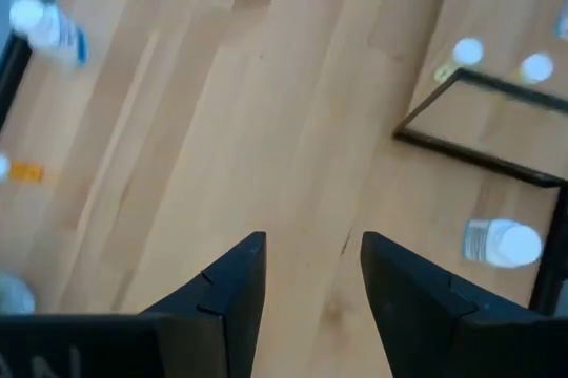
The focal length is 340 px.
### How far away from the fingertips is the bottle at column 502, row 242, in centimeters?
about 31.5 centimetres

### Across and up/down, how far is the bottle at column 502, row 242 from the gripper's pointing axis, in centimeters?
21.1 centimetres right, then 10.9 centimetres down

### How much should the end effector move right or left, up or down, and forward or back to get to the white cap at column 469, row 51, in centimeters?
17.5 centimetres right, then 7.1 centimetres up, then 26.5 centimetres forward

